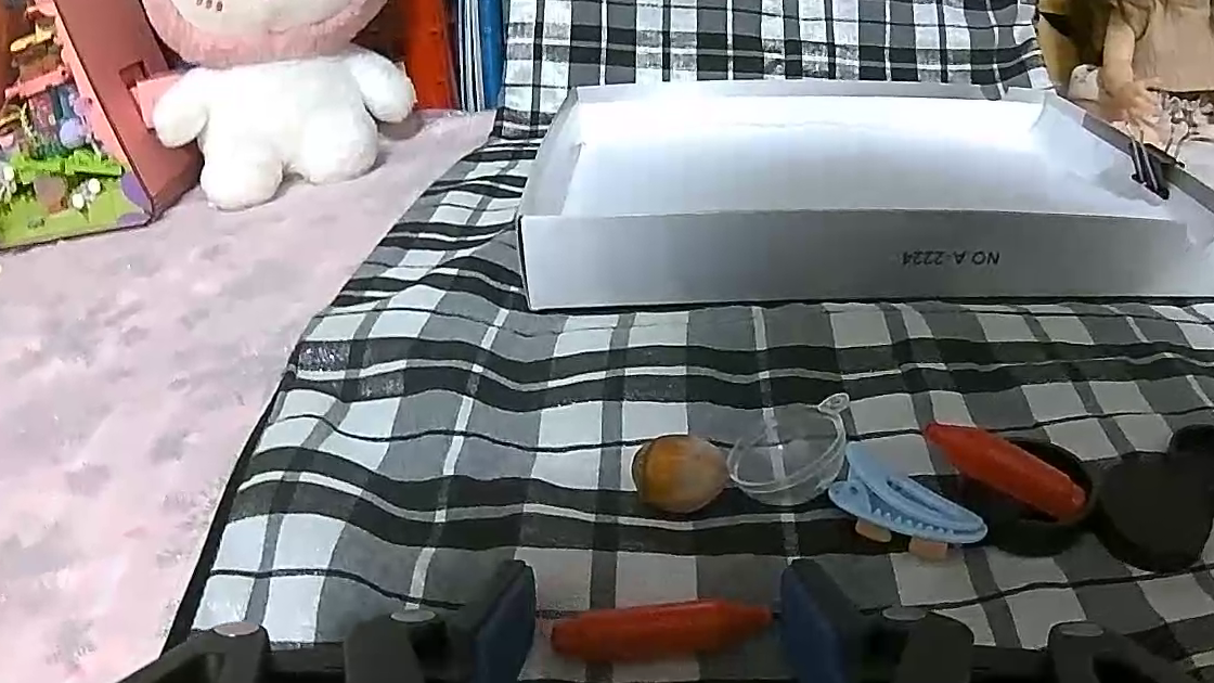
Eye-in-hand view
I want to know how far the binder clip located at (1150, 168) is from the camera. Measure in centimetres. I'd estimate 34.1 centimetres.
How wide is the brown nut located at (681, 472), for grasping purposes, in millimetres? Somewhere near 23 millimetres.
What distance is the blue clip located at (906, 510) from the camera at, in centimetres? The camera is 17.7 centimetres from the blue clip located at (906, 510).
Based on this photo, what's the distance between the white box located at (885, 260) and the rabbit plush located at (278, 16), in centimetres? Estimated: 37.1 centimetres.
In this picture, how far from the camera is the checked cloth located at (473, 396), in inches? I'd say 9.2 inches.
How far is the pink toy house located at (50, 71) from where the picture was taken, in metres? Its depth is about 0.390 metres.
